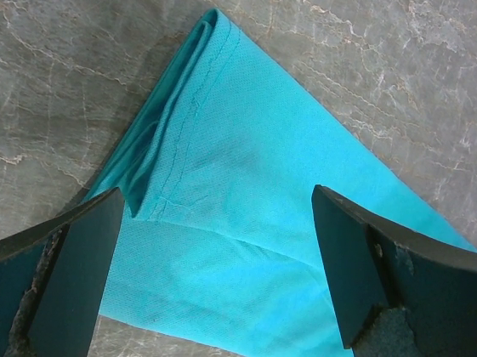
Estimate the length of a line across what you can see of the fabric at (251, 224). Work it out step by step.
Physical size ≈ 20.2 cm
Opposite edges: (153, 330), (343, 127)
Size in pixels = √((343 - 153)² + (330 - 127)²) = 278 px
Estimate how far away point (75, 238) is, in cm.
10.1
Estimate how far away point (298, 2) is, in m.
0.23
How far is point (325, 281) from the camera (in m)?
0.30
